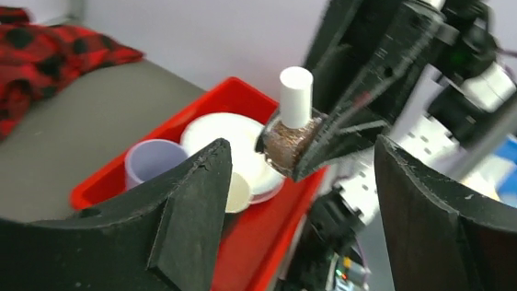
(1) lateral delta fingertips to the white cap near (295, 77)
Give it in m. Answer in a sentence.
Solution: The side-to-side move that centers the gripper on the white cap near (295, 77) is 0.003 m to the left.
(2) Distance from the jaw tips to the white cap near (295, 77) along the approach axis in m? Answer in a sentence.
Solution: The white cap near (295, 77) lies ahead of the gripper tips, along the gripper axis, by 0.038 m.
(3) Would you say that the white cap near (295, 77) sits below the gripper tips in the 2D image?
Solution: No.
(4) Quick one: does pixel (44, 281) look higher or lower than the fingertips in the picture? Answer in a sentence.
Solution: In the picture, pixel (44, 281) appears lower than the fingertips.
